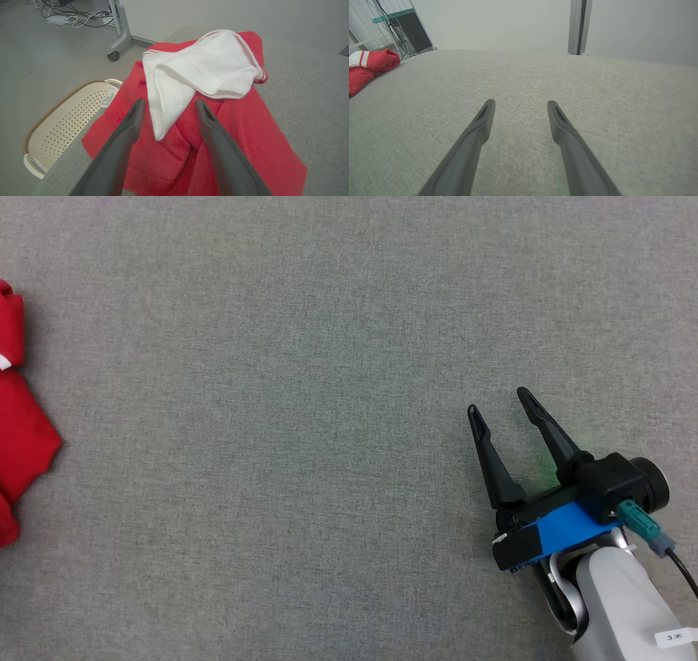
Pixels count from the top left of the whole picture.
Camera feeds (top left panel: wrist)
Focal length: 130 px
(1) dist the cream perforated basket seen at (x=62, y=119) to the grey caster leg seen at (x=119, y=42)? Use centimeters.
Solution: 55.9 cm
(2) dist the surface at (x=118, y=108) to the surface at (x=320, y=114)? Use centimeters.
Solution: 22.0 cm
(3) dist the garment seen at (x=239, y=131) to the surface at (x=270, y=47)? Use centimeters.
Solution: 22.4 cm
